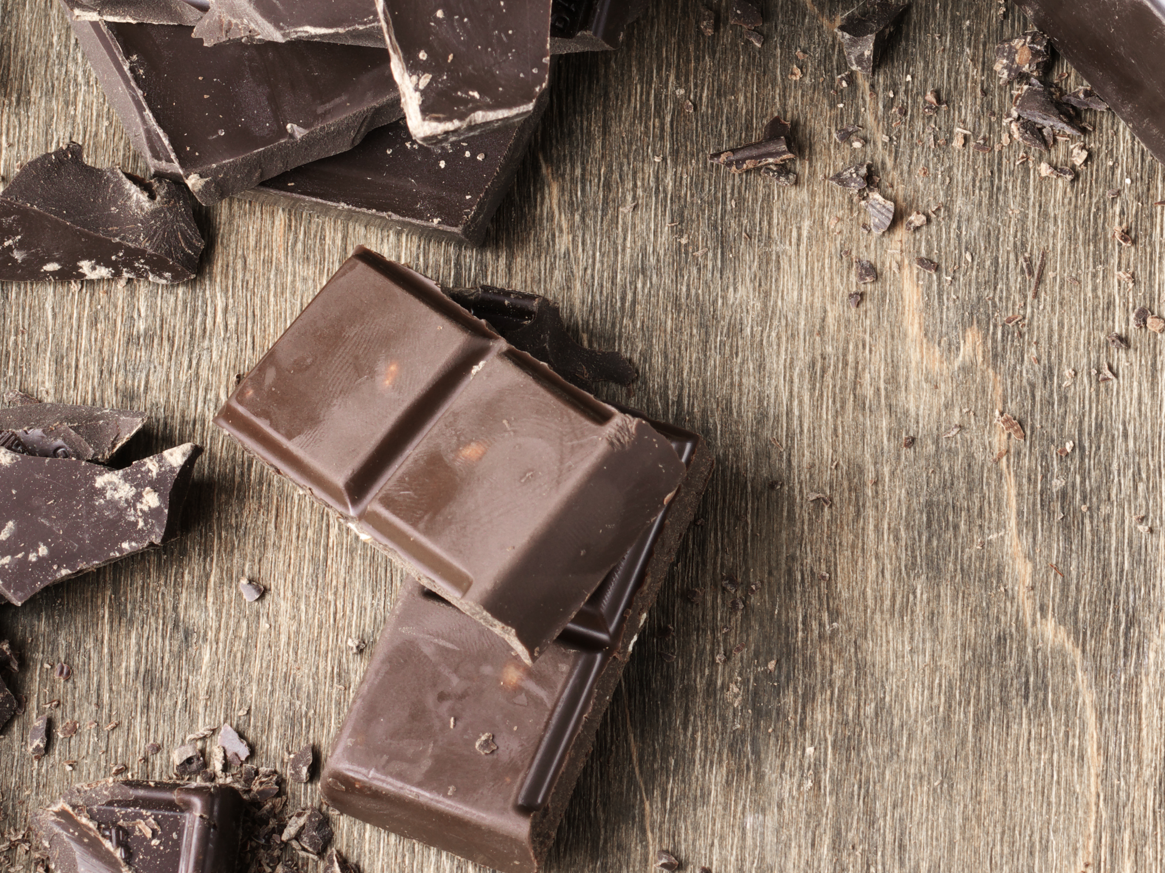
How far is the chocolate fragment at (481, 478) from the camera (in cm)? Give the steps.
Opposite edges: (291, 321), (624, 557)
Actual size ~ 3.7 cm
Apparent size = sqrt((624 - 291)**2 + (557 - 321)**2) = 408 px
Focal length ~ 5850 px
Distance from the camera = focal length * actual size / apparent size = 5850 * 3.7 / 408 = 53.1 cm
